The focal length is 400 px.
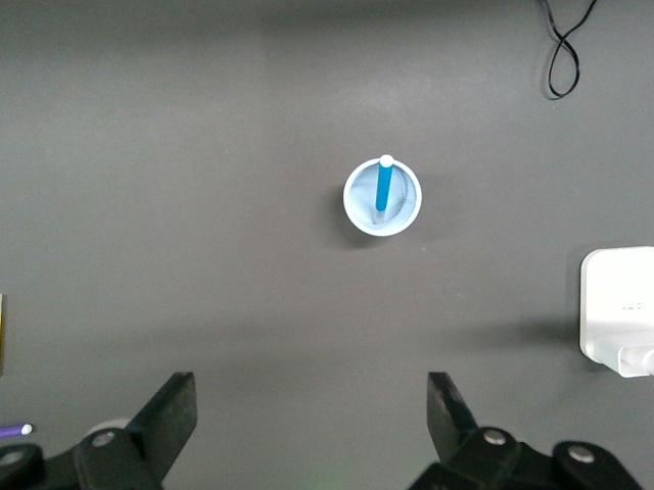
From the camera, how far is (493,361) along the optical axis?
0.589 meters

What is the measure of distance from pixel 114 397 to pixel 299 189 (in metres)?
0.427

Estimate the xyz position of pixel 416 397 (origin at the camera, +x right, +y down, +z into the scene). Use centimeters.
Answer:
(13.2, 22.9, 59.8)

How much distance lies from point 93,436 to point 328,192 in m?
0.473

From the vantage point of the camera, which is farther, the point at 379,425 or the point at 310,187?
the point at 379,425

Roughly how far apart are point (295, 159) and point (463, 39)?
27.8 centimetres

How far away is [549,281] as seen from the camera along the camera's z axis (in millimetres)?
572

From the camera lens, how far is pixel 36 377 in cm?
59.8

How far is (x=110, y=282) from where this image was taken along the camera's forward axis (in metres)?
0.577

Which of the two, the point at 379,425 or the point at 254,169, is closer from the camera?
the point at 254,169

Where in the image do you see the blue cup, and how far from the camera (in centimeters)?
(406, 204), 50.9 centimeters

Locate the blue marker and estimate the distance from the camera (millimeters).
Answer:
(383, 186), 478 millimeters

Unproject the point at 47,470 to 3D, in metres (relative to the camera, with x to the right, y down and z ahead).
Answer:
(-0.072, 0.057, 0.100)

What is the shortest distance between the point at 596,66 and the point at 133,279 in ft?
2.339

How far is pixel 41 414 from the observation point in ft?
1.990

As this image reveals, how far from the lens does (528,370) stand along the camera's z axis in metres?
0.590

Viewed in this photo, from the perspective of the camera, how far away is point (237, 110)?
0.543 m

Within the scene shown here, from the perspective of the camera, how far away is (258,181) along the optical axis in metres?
0.556
